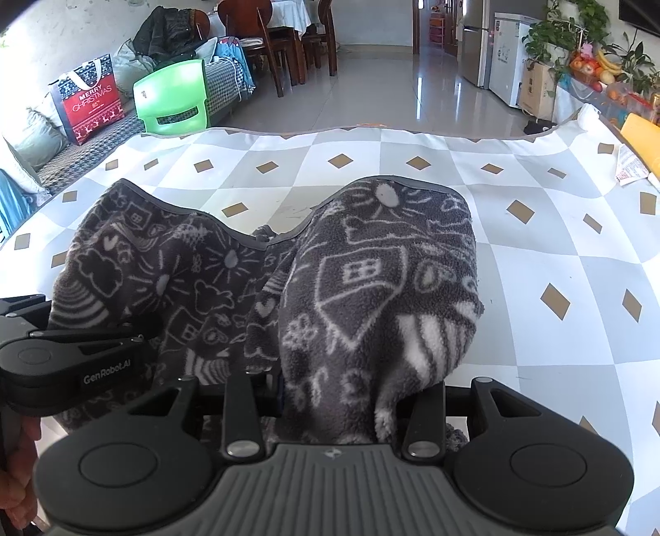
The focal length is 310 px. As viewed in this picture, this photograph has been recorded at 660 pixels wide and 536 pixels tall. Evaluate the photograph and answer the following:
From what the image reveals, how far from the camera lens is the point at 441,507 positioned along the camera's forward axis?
0.130 ft

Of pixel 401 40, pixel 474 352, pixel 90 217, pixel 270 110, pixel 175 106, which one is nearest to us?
pixel 90 217

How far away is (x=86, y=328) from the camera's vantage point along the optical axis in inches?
5.56

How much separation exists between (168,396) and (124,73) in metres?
1.84

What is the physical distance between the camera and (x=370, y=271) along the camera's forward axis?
0.327 feet

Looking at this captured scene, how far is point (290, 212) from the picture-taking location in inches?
19.55

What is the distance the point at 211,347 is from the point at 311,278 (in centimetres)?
10.0

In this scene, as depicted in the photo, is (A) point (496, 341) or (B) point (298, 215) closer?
(A) point (496, 341)

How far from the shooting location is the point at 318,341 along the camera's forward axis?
96 mm

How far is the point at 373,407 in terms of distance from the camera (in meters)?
0.08

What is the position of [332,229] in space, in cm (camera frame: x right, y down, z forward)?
(0.0, -2.3, 12.5)

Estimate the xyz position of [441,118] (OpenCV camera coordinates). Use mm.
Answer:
(638, -983, 1522)

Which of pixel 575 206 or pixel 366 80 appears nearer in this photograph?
pixel 575 206

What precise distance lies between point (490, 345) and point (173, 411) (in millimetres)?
306

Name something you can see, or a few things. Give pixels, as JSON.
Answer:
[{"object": "printed paper sheet", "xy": [629, 167]}]

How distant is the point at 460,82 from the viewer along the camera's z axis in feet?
6.99

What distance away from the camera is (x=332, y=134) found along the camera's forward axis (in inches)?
28.03

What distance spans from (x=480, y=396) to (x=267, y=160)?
712 mm
